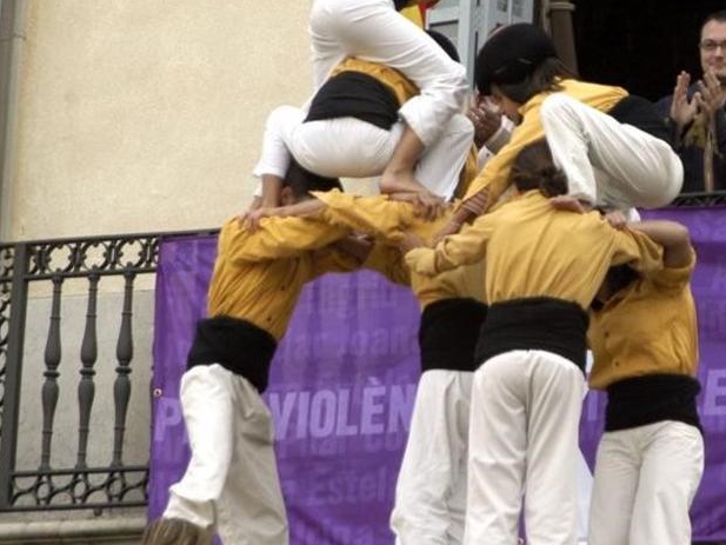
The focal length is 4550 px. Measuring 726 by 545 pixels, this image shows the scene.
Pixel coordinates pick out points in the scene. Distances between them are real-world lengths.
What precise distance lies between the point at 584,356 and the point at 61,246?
4.02 meters

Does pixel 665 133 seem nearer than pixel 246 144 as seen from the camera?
Yes

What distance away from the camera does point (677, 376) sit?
43.1ft

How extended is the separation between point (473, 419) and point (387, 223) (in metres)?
1.01

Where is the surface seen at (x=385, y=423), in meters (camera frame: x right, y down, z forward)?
(0.08, 0.52, 15.63)

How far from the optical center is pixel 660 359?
1314 centimetres

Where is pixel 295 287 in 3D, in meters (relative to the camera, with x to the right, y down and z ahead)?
(-0.21, 0.05, 14.05)

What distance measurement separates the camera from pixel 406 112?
13850 mm

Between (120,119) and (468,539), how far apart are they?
4.44 m

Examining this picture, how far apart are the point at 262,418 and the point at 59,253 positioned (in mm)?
2782

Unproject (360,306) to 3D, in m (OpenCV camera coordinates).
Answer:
(-0.01, 0.12, 15.85)

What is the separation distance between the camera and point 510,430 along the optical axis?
42.1 ft

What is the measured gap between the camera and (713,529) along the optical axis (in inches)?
589

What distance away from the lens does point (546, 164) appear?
42.8 ft

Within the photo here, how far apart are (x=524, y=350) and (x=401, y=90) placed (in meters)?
1.51

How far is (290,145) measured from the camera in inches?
553

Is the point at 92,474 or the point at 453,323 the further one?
the point at 92,474

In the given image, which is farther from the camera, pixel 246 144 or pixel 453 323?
pixel 246 144

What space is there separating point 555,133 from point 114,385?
3.52m

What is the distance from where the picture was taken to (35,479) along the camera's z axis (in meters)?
16.2

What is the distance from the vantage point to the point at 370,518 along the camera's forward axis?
610 inches
